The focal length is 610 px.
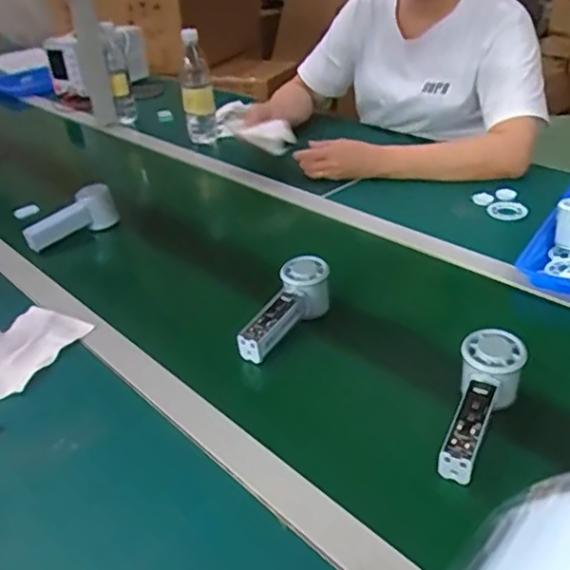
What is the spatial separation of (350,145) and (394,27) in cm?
32.5

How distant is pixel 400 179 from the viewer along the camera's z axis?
1060mm

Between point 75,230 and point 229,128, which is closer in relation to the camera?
point 75,230

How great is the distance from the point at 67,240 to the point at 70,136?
2.914 feet

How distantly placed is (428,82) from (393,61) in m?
0.091

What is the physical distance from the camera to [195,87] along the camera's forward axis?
1.272m

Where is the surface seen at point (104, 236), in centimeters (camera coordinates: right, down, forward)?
(-30.1, -8.1, 100.7)

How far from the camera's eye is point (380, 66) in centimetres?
123.0

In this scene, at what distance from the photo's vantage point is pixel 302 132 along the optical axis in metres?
1.343

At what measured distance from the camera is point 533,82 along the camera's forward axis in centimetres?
107.1

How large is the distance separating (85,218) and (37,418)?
0.411 m

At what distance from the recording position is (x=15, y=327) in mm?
742

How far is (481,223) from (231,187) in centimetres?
58.4

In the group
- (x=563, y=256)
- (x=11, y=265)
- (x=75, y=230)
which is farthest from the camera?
(x=11, y=265)

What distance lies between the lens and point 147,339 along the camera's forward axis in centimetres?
131.8

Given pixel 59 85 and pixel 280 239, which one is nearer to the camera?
pixel 280 239

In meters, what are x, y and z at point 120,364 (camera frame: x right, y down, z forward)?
(-0.200, 0.096, 0.734)

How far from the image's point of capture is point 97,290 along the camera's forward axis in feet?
3.628

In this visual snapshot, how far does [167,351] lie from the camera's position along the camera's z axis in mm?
1357

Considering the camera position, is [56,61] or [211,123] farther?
[56,61]

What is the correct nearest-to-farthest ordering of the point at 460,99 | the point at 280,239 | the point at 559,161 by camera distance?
the point at 460,99 < the point at 280,239 < the point at 559,161

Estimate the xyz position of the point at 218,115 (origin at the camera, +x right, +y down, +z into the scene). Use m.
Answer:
(-0.150, -0.386, 1.381)

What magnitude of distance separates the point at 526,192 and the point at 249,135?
0.481 meters
